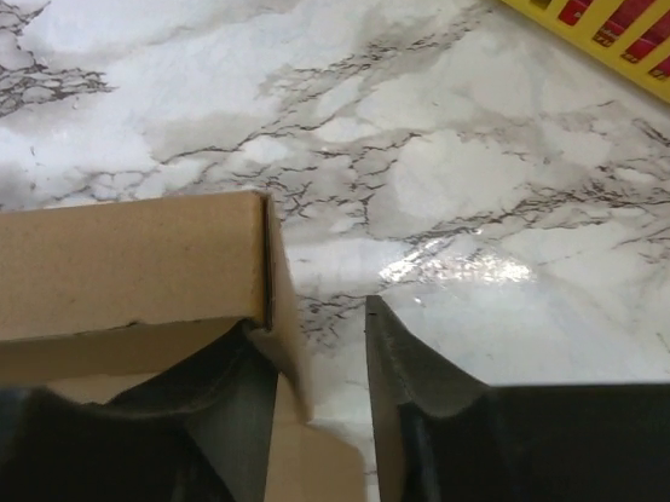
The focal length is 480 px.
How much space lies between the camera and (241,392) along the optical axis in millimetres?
86

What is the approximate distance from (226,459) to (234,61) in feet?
0.67

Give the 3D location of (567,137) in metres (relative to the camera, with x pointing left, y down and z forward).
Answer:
(-0.112, -0.055, 0.225)

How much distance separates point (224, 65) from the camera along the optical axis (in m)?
0.23

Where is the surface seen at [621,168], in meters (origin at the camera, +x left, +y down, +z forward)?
(-0.137, -0.039, 0.223)

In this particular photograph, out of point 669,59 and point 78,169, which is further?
point 78,169

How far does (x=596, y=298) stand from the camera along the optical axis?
0.708 ft

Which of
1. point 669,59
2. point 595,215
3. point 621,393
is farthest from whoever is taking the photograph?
point 595,215

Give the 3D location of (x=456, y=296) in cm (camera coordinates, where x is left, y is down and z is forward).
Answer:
(-5.6, 2.1, 21.7)

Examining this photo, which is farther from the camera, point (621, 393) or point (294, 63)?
point (294, 63)

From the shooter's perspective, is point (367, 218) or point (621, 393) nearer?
point (621, 393)

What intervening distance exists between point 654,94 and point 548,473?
260 mm

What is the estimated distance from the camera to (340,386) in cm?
21.3

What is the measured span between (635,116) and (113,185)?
0.833 ft

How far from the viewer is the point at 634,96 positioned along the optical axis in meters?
0.23

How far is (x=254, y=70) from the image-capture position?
0.23m

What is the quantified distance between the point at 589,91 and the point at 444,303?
0.13 m

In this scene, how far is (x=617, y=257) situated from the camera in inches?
8.58

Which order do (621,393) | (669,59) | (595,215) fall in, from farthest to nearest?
(595,215) → (669,59) → (621,393)

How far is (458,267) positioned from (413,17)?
12.6 cm

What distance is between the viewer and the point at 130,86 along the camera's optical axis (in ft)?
0.76

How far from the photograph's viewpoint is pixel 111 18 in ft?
0.77

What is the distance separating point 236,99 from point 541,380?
0.635ft
